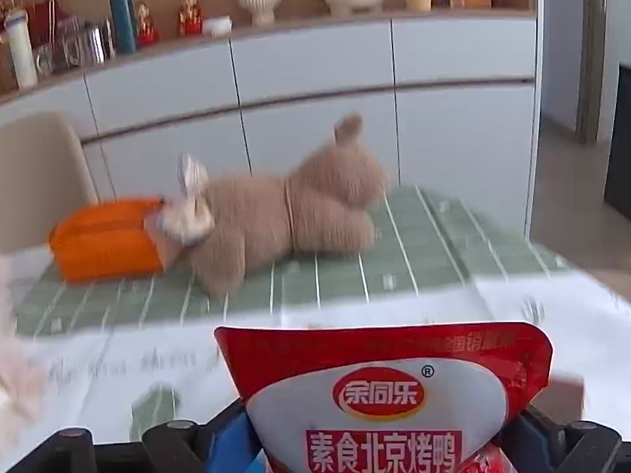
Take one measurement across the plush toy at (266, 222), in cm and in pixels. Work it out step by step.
True size ≈ 22.9 cm
Edge pixels: (188, 259), (383, 170)
Size in the image = √((383 − 188)² + (259 − 170)²) = 214 px
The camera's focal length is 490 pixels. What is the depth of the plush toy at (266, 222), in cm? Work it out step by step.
Distance from the camera = focal length × true size ÷ size in the image = 490 × 22.9 ÷ 214 = 52.4 cm
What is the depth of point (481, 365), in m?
0.111
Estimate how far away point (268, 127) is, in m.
1.245
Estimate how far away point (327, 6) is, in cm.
128.5
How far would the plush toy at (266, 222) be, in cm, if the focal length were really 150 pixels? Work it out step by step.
Distance from the camera = focal length × true size ÷ size in the image = 150 × 22.9 ÷ 214 = 16.1 cm
